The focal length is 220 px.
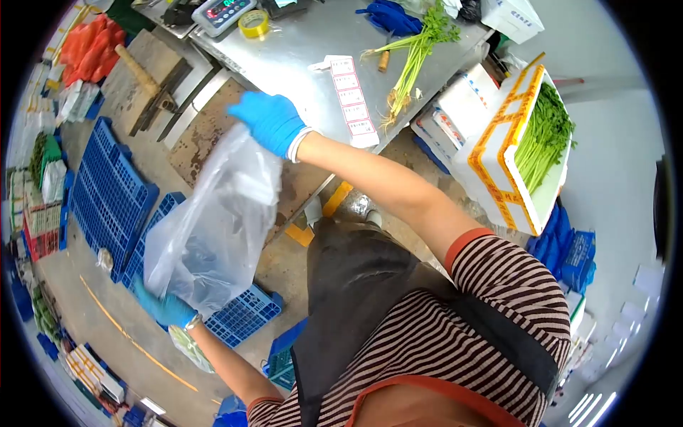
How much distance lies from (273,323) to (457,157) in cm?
161.1

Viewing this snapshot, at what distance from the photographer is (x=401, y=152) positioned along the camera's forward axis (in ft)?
4.712

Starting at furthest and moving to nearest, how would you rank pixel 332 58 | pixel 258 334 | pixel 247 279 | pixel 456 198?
1. pixel 456 198
2. pixel 258 334
3. pixel 332 58
4. pixel 247 279

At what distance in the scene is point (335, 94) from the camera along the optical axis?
22.32 inches

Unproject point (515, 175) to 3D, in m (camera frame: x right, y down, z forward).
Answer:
(0.552, -0.112, 0.503)

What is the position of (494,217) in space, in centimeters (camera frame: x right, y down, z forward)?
(67.7, 2.5, 76.8)

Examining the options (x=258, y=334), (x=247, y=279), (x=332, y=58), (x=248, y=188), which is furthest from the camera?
(x=258, y=334)

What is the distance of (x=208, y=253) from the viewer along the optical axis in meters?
0.564

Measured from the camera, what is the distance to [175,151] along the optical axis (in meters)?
0.728

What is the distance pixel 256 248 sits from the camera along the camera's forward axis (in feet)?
1.610

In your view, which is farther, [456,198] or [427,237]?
[456,198]

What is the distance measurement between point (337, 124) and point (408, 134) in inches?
38.62

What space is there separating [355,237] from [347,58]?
583 mm

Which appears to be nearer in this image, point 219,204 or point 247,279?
point 247,279

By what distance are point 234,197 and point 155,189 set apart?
1227mm

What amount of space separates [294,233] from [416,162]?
3.201ft

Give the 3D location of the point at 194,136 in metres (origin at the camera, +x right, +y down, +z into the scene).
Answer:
(-0.595, -0.312, 0.735)

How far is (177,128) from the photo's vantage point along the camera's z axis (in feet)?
2.569

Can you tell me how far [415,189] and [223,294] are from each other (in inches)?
20.89

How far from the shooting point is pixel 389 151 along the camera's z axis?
142.0cm

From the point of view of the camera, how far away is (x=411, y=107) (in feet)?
1.945

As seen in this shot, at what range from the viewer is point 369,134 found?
0.580m

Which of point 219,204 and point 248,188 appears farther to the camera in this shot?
point 219,204
